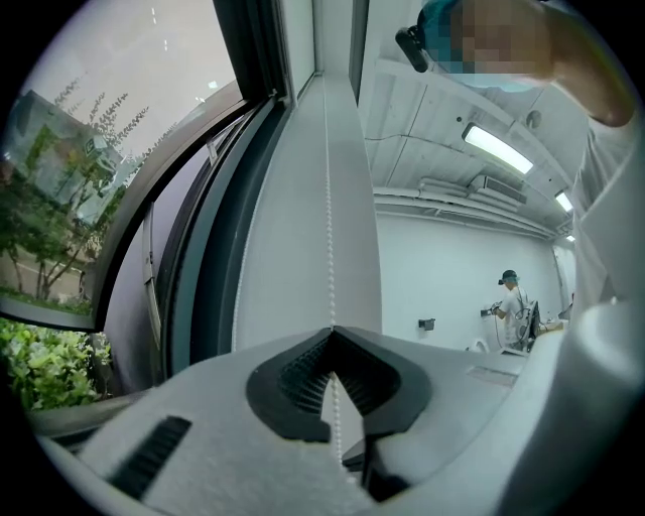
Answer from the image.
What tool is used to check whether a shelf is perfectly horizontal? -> A spirit level
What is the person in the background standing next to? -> The person is standing in front of a plain white wall, near some equipment.
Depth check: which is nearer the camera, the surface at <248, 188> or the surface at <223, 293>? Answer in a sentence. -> When the surface at <248, 188> and the surface at <223, 293> are compared by distance to the camera, the closer is the surface at <223, 293>.
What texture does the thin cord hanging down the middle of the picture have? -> It has a beaded texture, like a string of small balls.
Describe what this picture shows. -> A fisheye view from a gripper shows its dark jaws near a hanging beaded chain beside an open window with greenery outside, with people in a white-walled room to the right.
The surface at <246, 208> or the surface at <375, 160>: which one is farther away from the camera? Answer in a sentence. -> Out of the surface at <246, 208> and the surface at <375, 160>, the one further from the camera is the surface at <375, 160>.
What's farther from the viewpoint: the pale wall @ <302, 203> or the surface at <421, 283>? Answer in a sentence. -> Of the pale wall @ <302, 203> and the surface at <421, 283>, the one farther from the camera is the surface at <421, 283>.
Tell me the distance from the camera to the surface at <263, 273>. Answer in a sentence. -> Looking through the camera, the surface at <263, 273> is about 23.2 centimetres away.
